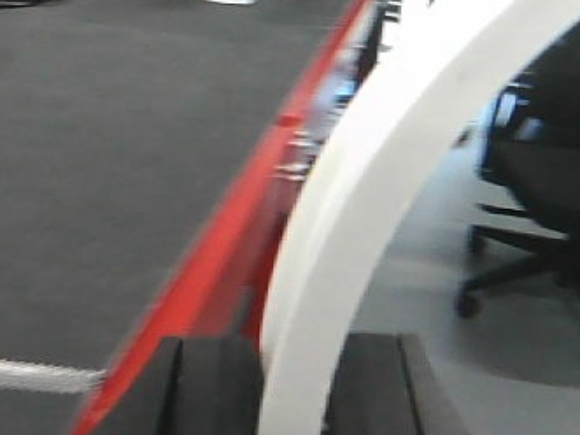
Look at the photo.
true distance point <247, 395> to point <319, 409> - 1 cm
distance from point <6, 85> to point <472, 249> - 175 cm
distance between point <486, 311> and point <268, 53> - 114 cm
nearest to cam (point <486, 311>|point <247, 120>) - point <247, 120>
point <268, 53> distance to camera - 155 cm
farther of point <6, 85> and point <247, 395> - point <6, 85>
